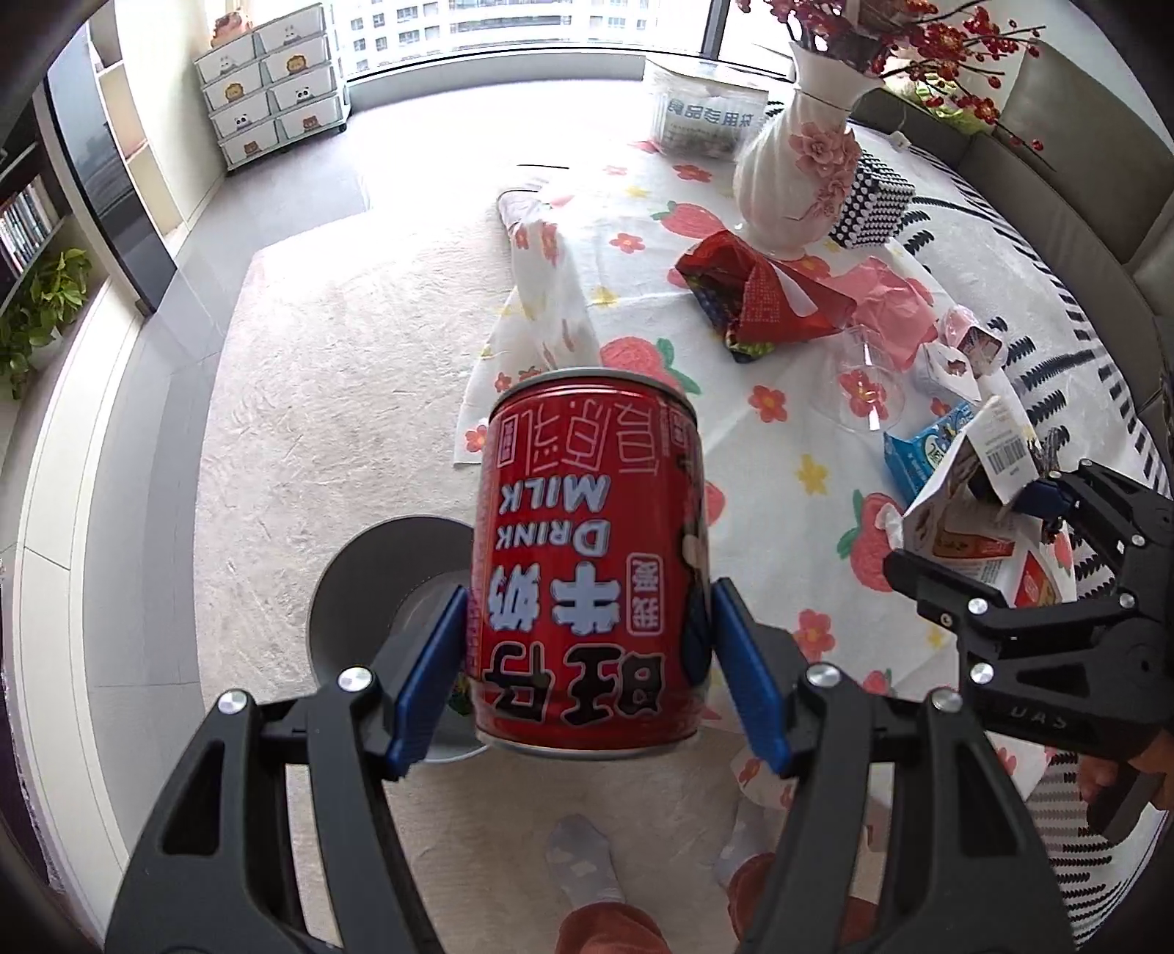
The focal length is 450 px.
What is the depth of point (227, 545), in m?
0.622
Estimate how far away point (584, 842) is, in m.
0.479
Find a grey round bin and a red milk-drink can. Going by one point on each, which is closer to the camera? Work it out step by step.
Grey round bin: pixel (389, 581), depth ≈ 47.7 cm
Red milk-drink can: pixel (588, 591), depth ≈ 8.8 cm
Comparison: 8.8 < 47.7
Answer: red milk-drink can
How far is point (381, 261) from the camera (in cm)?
94.8
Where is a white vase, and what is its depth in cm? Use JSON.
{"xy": [792, 180], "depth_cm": 32.0}
